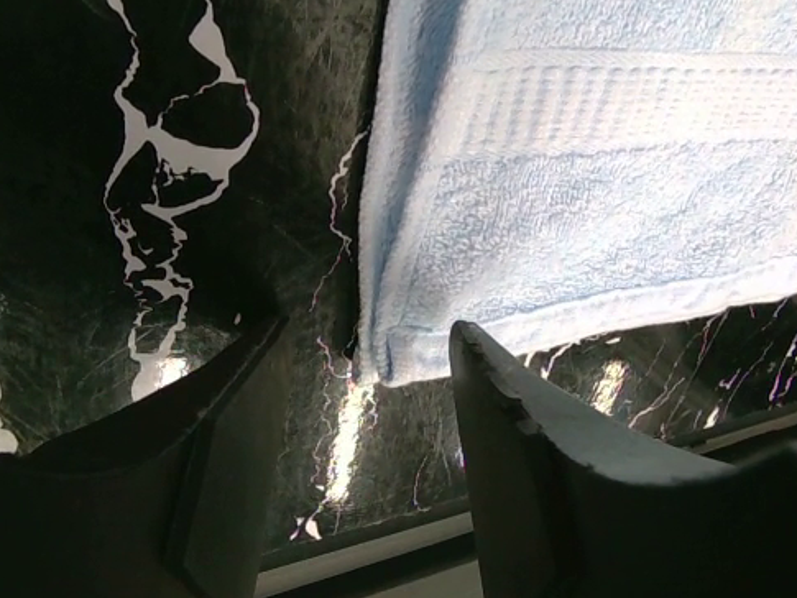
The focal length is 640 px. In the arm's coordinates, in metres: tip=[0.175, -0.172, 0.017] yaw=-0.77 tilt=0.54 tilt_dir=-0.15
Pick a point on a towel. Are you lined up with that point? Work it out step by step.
Towel: pixel (636, 122)
Where the gripper would land: (345, 310)
Gap right in the picture ≈ 0.077 m
Gap up in the picture ≈ 0.040 m
Picture right, in the arm's axes = (cos(yaw), sin(yaw)) = (cos(-0.77), sin(-0.77)) = (0.718, -0.696)
Picture up, in the arm's axes = (-sin(yaw), cos(yaw)) = (0.696, 0.718)
Move = gap right × picture right + gap up × picture up = 0.077 × (0.718, -0.696) + 0.040 × (0.696, 0.718) = (0.083, -0.025) m
New position = tip + move = (0.175, -0.172) + (0.083, -0.025) = (0.258, -0.197) m
Length of the move = √(0.083² + (-0.025)²) = 0.087 m
Lined up (within 0.02 m)? 0.087 ≥ 0.02, so no
